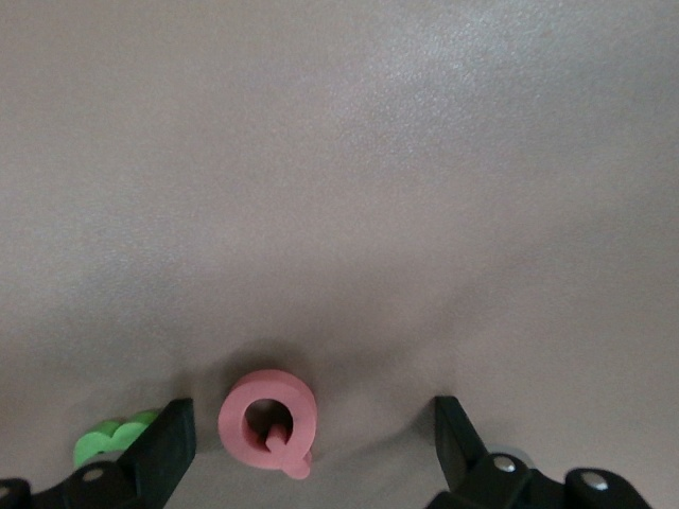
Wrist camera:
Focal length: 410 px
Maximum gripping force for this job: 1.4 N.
Camera-to-point at (x=39, y=293) range? (in inches) 5.5
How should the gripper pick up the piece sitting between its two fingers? Close the fingers gently on its opposite outer sides so it isn't squashed or knocked away.
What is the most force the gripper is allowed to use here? The gripper may use at most 1.4 N of force.
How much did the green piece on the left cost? Can't tell from the photo.
In this picture, how far from the camera is the green letter seen at (x=107, y=441)? (in inches) 5.4
What is the distance between the point at (x=231, y=122) and the green letter seen at (x=107, y=441), measured point to point? (in inches) 4.5
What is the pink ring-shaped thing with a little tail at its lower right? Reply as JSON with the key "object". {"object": "letter Q"}
